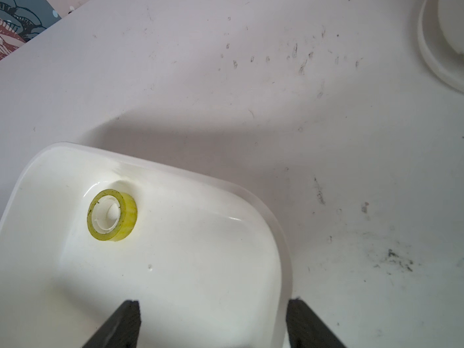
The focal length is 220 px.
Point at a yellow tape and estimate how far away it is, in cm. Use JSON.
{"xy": [123, 228], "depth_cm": 21.7}
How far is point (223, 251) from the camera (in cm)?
19.5
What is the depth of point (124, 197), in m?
0.222
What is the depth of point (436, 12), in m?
0.163
